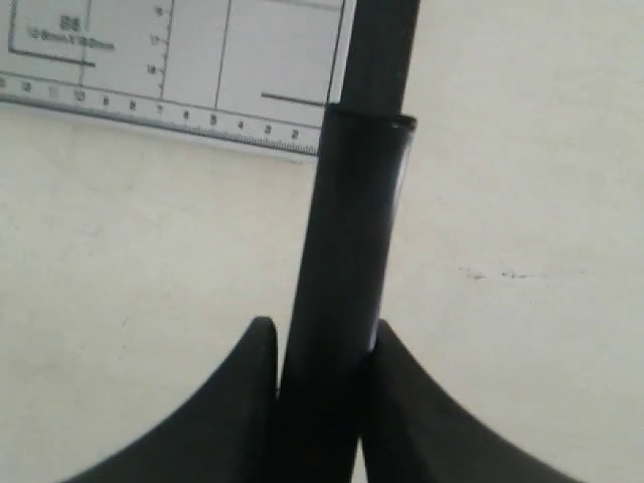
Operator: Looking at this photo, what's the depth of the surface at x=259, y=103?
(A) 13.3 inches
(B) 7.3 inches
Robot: B
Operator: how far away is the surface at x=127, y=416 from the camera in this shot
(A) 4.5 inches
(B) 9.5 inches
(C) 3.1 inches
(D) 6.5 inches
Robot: B
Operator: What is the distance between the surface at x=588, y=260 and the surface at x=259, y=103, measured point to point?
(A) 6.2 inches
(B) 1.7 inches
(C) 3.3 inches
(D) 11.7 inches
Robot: A
